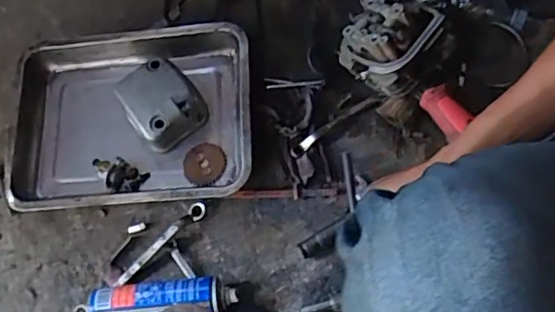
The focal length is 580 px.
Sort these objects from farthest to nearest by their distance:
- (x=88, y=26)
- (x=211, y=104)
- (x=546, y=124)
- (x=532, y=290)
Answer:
(x=88, y=26) > (x=211, y=104) > (x=546, y=124) > (x=532, y=290)

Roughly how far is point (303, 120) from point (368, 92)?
4.06 inches

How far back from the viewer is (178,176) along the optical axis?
81.8 cm

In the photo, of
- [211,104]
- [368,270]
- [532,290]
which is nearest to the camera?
[532,290]

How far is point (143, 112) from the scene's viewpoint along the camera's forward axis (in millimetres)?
803

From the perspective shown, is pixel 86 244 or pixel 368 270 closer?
pixel 368 270

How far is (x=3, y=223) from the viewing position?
32.50 inches

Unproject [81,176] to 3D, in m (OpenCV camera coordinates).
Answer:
(-0.283, 0.030, 0.839)

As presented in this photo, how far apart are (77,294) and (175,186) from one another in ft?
0.63

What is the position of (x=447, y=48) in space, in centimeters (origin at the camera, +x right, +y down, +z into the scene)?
(22.3, -14.0, 75.7)

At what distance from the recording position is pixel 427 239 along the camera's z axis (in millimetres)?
265

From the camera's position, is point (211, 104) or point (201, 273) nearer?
point (201, 273)

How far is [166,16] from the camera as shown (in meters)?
0.90

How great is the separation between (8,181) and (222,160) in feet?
0.98

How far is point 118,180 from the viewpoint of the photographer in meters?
0.81

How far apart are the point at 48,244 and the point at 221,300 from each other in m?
0.27

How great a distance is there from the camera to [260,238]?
0.77 metres

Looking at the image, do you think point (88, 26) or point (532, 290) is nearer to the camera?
point (532, 290)

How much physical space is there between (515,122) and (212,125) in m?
0.44

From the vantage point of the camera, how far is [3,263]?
0.80 m

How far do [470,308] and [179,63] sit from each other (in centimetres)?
69.1

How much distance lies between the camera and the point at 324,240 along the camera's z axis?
735 mm

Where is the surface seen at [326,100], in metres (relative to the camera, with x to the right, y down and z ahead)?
(0.069, -0.079, 0.820)
